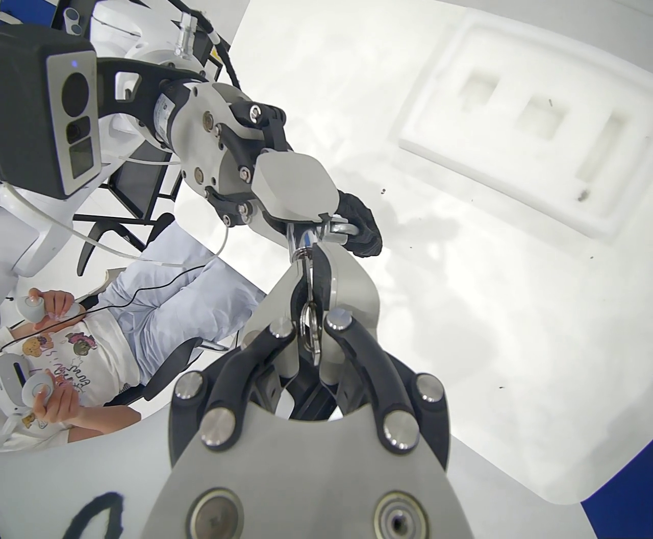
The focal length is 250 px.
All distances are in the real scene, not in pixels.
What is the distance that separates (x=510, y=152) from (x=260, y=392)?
416 mm

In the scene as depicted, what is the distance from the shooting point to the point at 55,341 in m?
0.617

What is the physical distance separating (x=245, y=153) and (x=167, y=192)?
160.0 centimetres

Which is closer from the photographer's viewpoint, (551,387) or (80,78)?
(80,78)

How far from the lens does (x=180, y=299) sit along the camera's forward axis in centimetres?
72.7

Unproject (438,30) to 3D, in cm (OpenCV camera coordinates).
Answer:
(19.7, -37.2, 36.1)

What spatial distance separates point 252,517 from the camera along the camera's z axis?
0.045 metres

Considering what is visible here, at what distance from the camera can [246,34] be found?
500 millimetres

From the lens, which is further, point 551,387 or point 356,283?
point 551,387

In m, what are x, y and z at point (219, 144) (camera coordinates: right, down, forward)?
(-0.063, -0.074, 0.154)

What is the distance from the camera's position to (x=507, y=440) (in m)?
0.357

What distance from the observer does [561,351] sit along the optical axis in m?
0.327

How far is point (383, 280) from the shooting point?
16.84 inches

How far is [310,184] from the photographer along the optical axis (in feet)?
0.473

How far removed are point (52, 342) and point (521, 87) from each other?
1.142 metres

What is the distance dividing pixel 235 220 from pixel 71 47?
0.120 meters
